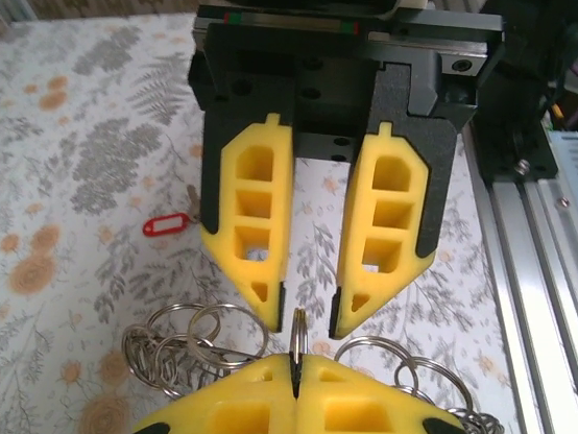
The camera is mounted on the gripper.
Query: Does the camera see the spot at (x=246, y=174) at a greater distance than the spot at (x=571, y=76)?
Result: Nope
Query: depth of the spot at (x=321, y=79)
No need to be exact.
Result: Approx. 0.13 m
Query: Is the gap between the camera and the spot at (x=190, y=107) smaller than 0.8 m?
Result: Yep
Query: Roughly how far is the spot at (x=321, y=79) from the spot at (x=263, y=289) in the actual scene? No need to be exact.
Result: Approx. 0.07 m
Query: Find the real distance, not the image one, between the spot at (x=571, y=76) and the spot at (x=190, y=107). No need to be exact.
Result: Approx. 0.47 m
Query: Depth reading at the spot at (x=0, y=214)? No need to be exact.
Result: Approx. 0.45 m
